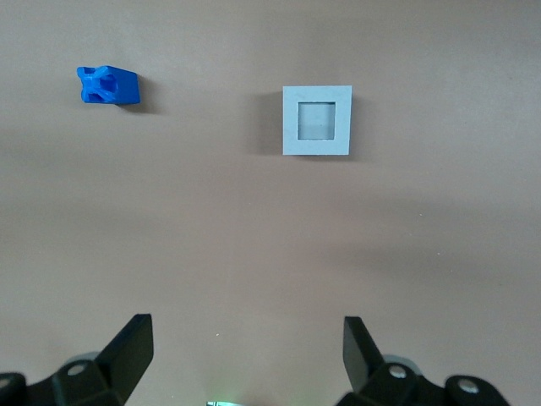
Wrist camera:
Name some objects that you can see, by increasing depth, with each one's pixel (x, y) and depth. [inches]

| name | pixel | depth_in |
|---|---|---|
| blue plastic block | [316, 119] | 17.3 |
| blue plastic block | [111, 85] | 17.4 |

